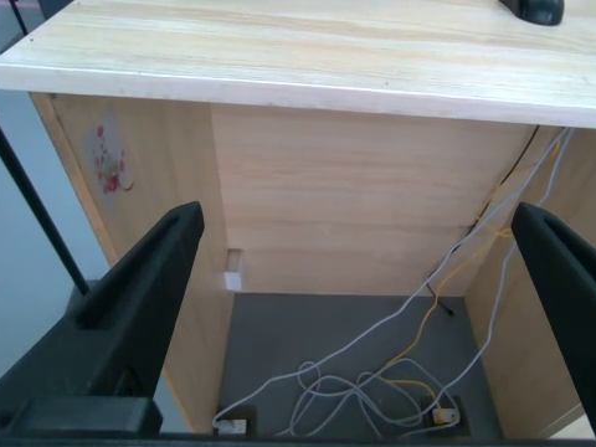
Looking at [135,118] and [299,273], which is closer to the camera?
[135,118]

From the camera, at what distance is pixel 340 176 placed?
3.132 ft

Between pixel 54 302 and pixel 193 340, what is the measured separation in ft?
2.419

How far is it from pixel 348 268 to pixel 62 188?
1.145 m

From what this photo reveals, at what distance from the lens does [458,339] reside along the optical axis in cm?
117.8

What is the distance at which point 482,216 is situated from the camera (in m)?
1.032

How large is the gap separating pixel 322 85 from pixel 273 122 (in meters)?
0.604

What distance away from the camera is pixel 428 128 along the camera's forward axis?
2.819 feet

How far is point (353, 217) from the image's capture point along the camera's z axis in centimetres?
104.6

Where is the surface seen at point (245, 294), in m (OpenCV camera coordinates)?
(-0.159, 0.217, 1.265)

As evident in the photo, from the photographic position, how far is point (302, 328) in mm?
1199

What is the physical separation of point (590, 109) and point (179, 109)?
1.781ft

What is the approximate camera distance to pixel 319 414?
104.9 cm

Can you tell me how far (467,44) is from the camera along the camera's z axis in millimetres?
347

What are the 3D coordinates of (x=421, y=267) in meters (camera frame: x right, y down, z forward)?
(0.363, 0.130, 1.183)

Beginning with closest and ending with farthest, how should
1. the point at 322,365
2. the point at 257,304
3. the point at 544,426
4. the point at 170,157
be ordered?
the point at 170,157 < the point at 544,426 < the point at 322,365 < the point at 257,304

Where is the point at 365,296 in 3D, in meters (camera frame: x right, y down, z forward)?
(0.212, 0.227, 1.271)

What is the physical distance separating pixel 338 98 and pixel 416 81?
6.0cm

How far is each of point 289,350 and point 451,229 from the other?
0.557m

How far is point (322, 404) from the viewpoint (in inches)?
41.92

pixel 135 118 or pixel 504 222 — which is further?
pixel 504 222

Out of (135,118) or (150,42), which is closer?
(150,42)

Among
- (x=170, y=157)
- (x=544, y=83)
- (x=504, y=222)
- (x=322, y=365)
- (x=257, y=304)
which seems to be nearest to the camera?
(x=544, y=83)
